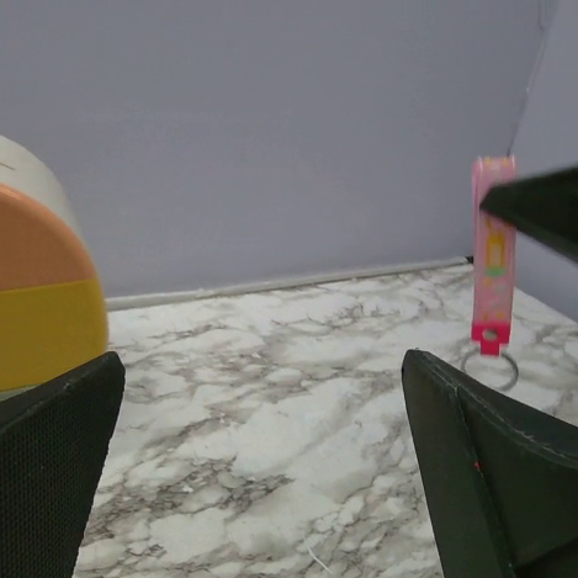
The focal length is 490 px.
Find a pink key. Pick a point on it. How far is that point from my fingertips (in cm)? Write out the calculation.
Where the fingertips would meet: at (263, 362), depth ≈ 14.9 cm
Pink key: at (492, 253), depth ≈ 23.2 cm
Ahead = object depth − fingertip depth = 23.2 − 14.9 = 8.3 cm
Right of the fingertips ≈ 10.6 cm
Down from the fingertips ≈ -4.2 cm
Total distance = √(ahead² + right² + down²) = √(8.3² + 10.6² + (-4.2)²) = 14.1 cm
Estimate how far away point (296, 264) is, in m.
0.78
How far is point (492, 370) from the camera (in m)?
0.61
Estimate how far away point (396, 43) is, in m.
0.67
